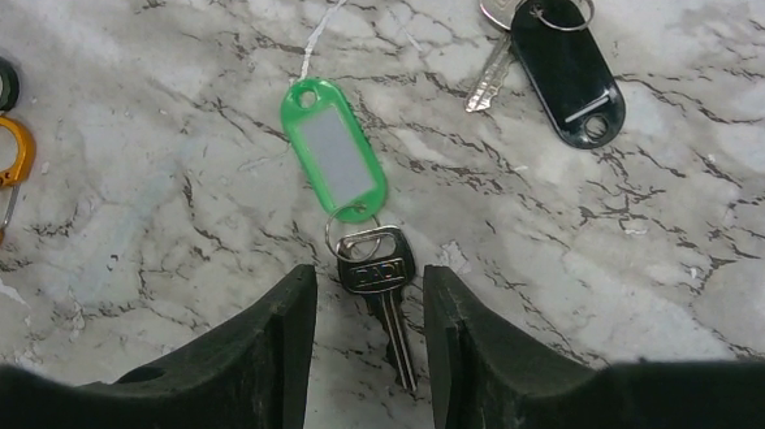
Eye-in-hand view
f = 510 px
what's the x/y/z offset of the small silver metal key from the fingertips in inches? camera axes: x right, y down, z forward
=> (0.1, 0.0, 0.5)
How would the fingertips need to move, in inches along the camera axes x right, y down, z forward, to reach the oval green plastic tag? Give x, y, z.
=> (-0.5, -1.3, 0.6)
